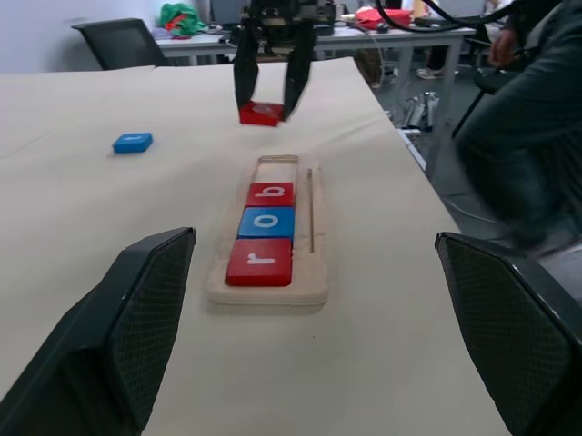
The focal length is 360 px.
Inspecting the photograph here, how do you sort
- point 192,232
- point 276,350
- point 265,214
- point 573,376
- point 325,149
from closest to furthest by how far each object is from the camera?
point 573,376 < point 192,232 < point 276,350 < point 265,214 < point 325,149

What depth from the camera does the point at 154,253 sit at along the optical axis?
0.074 m

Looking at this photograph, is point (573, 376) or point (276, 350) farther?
point (276, 350)

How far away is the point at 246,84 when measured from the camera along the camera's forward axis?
297 millimetres

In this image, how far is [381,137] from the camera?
0.381 meters

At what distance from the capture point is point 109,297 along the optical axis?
2.49 inches

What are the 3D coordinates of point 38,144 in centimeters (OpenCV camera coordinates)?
(-28.5, -8.7, 39.7)

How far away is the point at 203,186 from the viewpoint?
0.297 metres

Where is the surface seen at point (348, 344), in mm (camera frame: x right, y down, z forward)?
(27, 57, 164)

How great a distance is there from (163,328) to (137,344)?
0.012 m

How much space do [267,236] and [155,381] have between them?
149mm

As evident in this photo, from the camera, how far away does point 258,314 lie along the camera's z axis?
180 mm

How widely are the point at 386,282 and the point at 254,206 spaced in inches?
4.11

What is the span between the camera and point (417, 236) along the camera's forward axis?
0.233 m

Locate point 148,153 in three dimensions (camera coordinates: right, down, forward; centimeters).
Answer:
(-14.6, -7.1, 36.6)

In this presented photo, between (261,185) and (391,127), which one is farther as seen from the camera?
(391,127)

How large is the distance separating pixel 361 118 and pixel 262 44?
187mm

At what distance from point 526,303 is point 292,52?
0.851ft

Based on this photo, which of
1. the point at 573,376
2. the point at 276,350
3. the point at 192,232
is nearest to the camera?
the point at 573,376

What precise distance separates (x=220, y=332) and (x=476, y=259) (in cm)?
12.7

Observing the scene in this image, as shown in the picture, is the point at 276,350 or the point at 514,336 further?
the point at 276,350

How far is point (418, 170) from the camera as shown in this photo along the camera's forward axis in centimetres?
31.7

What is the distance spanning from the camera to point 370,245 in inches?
8.84
